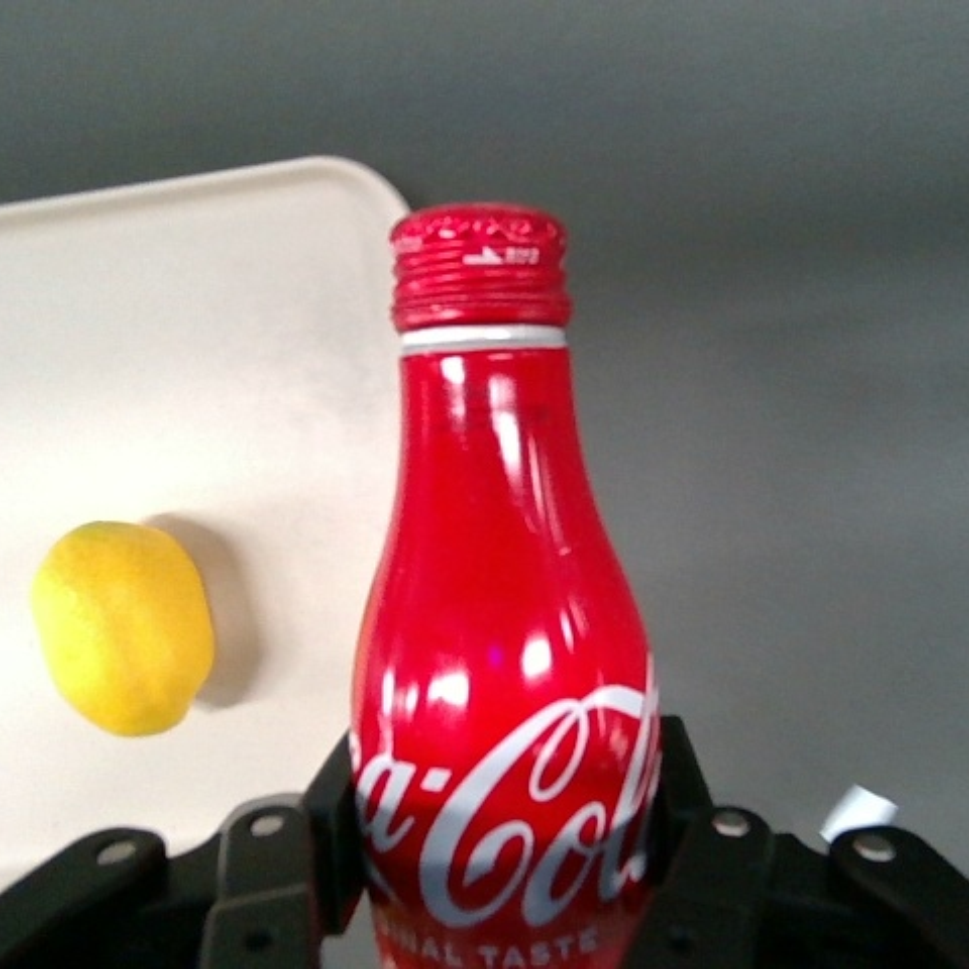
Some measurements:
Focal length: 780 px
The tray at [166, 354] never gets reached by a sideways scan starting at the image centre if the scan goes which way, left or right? Right.
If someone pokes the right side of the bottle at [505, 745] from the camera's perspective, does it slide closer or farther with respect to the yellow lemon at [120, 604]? Closer.
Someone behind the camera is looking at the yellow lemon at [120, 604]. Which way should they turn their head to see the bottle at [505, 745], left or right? Right.
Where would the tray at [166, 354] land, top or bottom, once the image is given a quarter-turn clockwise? Top.
